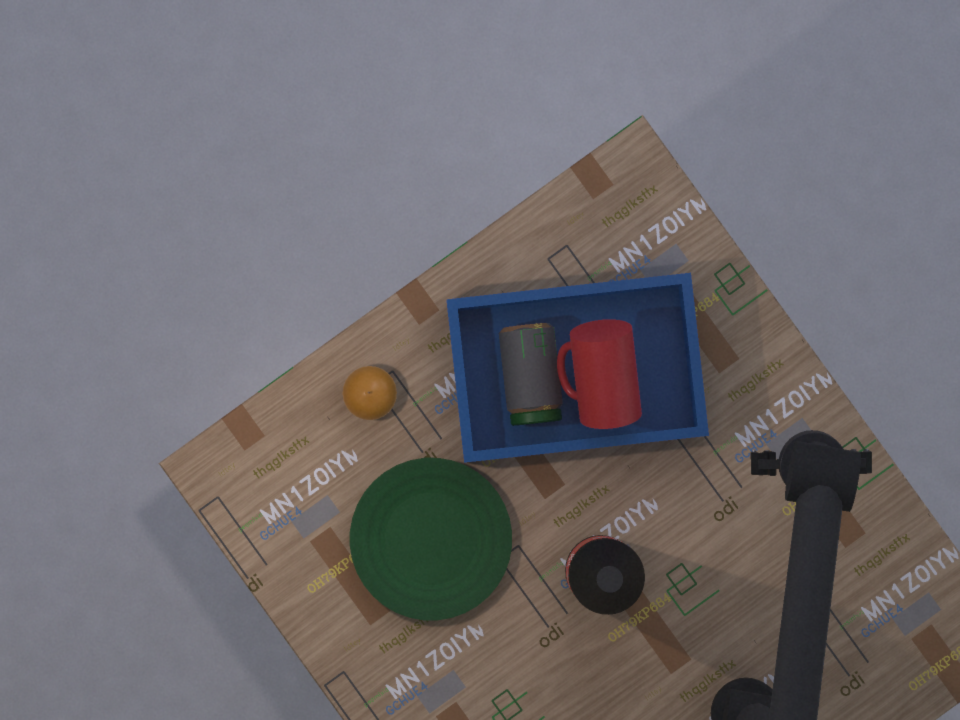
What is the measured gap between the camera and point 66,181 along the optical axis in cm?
517.1

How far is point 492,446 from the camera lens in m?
4.38

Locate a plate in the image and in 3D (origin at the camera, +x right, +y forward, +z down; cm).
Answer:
(430,539), at (-6.1, 437.3, 22.2)

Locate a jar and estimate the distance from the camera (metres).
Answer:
[531,373], 4.311 metres

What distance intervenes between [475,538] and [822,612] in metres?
0.68

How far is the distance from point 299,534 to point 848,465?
813 mm

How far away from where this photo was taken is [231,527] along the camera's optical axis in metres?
4.38

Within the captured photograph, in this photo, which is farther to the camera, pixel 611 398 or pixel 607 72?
pixel 607 72

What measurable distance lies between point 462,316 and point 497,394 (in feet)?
0.35

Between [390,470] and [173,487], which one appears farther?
[173,487]

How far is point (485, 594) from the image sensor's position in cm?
435.6

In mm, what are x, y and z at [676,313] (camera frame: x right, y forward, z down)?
(243, 4382, -58)

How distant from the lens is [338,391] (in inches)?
172.50

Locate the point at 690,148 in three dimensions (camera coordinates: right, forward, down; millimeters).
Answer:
(308, 5173, -309)

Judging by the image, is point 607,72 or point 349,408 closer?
point 349,408

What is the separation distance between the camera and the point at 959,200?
517.1 cm

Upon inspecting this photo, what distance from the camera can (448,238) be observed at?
516.9 centimetres

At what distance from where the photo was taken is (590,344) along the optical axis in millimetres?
4234

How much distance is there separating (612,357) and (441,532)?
1.075 ft
